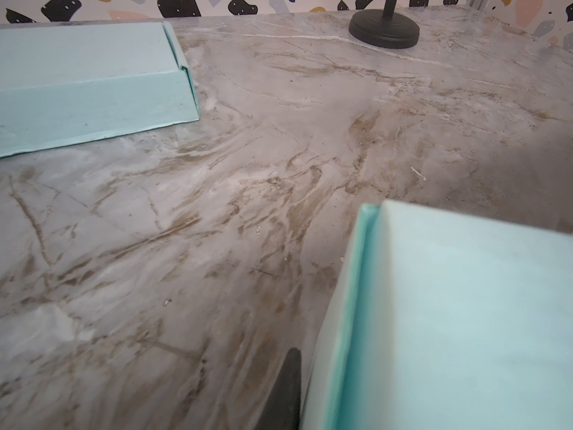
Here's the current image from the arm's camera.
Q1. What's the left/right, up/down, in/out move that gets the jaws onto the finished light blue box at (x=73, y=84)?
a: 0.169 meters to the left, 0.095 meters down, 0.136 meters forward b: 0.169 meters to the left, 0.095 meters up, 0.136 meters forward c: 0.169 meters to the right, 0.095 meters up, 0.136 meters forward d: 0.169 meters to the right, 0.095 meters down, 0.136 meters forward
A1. b

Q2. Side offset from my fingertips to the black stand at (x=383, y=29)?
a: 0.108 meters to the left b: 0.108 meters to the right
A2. b

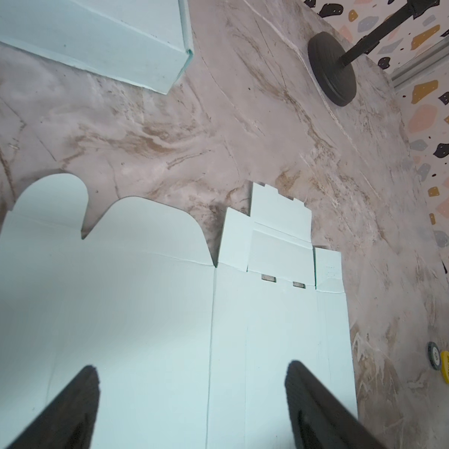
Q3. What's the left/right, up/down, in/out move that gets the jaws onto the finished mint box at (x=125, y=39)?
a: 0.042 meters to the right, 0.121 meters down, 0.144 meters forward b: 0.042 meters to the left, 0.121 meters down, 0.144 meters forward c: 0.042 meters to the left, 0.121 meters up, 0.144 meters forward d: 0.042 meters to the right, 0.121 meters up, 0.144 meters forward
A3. c

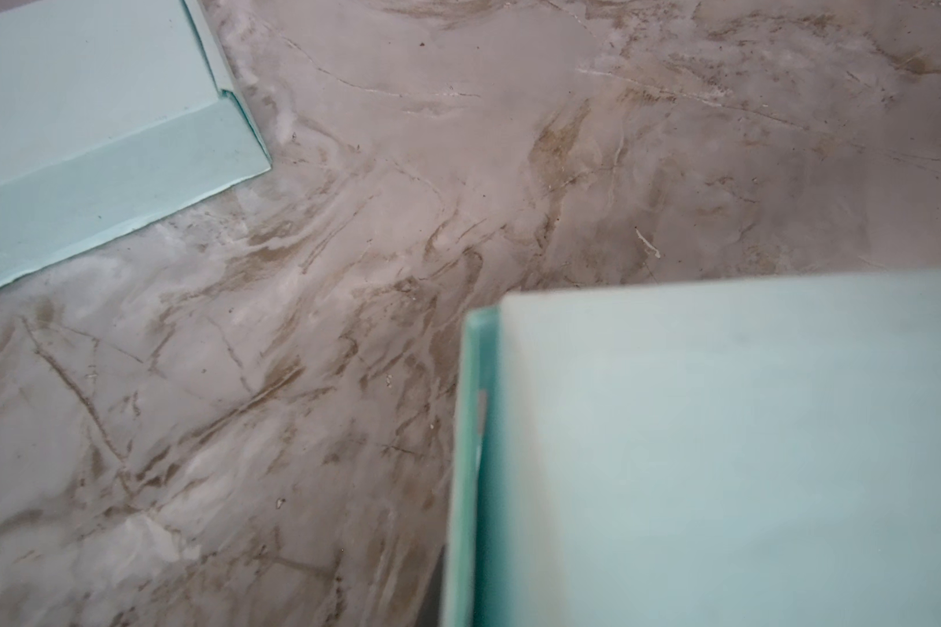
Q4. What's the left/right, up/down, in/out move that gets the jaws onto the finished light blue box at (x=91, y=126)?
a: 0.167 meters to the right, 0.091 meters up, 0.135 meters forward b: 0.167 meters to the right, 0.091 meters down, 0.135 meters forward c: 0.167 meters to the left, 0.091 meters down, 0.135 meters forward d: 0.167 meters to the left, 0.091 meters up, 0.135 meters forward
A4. d

